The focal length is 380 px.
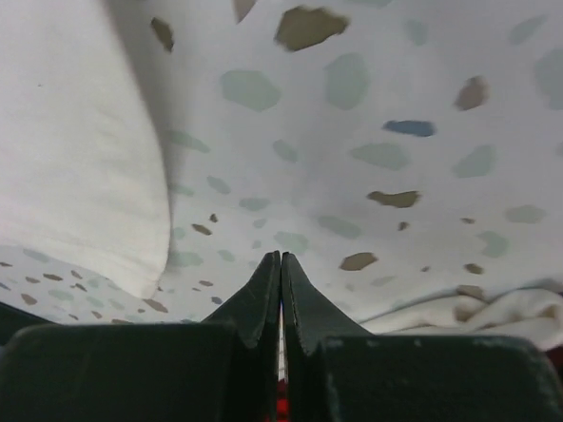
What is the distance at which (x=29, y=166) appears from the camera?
0.551 feet

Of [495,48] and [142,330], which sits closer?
[142,330]

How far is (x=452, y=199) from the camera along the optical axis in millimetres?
143

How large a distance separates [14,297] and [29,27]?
0.257m

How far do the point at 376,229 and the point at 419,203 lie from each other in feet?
0.077

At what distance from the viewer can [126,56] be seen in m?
0.119

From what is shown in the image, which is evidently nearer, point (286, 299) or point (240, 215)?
point (286, 299)

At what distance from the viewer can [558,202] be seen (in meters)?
0.135

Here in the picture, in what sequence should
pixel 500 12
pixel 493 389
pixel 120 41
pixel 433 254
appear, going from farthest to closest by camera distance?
pixel 433 254 > pixel 120 41 > pixel 500 12 > pixel 493 389

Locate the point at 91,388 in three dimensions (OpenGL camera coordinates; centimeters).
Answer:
(-1.6, -1.5, -3.0)

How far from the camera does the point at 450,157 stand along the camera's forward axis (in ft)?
0.422

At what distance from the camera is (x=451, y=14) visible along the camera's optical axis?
3.75 inches

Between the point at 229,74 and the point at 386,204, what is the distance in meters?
0.079

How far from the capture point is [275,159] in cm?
14.3

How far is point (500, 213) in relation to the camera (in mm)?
144

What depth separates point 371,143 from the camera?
13.0 cm

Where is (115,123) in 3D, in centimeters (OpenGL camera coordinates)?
(-6.2, 3.3, -14.0)

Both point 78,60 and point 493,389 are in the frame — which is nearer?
point 493,389

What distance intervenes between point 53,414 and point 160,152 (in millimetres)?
130

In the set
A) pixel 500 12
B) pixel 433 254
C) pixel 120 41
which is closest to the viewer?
pixel 500 12

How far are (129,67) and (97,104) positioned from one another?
2.3 cm

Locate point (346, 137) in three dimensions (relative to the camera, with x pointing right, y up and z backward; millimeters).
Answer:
(23, 25, -130)

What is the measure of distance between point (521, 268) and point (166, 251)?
0.572ft
